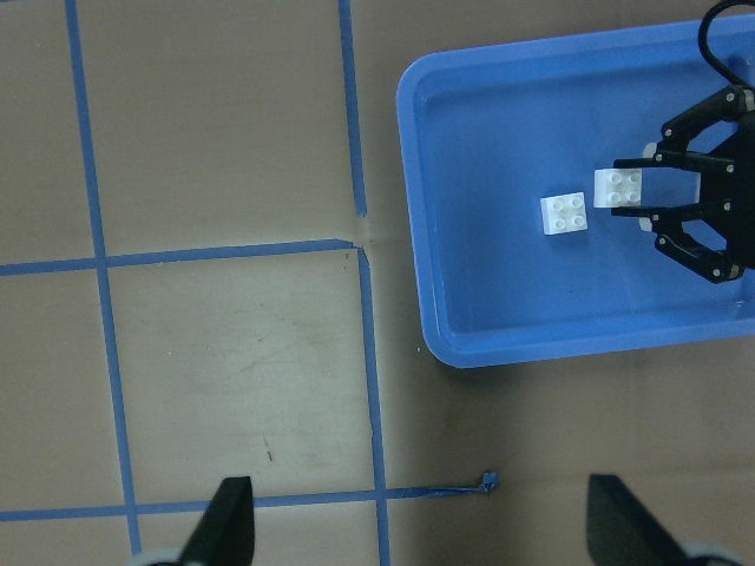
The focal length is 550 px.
Give the sideways, vertical and forward/back distances from the fingertips to the block at (564, 215). Reply in plain English.
Estimate: 0.143 m to the right, 0.082 m up and 0.322 m forward.
How much should the claw move across and up or down to aim at the blue tray at (507, 126)? Reply in plain English.
Shift 0.097 m to the right and 0.160 m up.
Estimate how much forward motion is left before the fingertips draw even with the blue tray at (507, 126). Reply in plain English.
I'd say 0.343 m.
